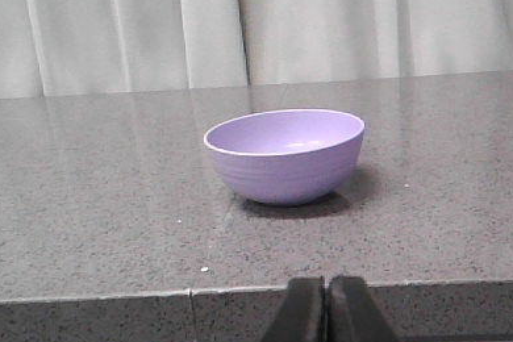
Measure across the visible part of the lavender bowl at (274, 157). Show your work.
Real size ≈ 11.3 cm
Opposite edges: (211, 157), (357, 157)
Size in pixels = 357 - 211 = 146 px
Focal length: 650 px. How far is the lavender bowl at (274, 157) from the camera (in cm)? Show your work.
Depth = focal length · real size / size in pixels = 650 · 11.3 / 146 = 50.3 cm
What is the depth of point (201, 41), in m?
0.994
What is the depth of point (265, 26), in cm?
100.3
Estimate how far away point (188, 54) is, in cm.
100.5
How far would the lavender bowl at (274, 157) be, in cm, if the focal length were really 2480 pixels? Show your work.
Depth = focal length · real size / size in pixels = 2480 · 11.3 / 146 = 191.9 cm
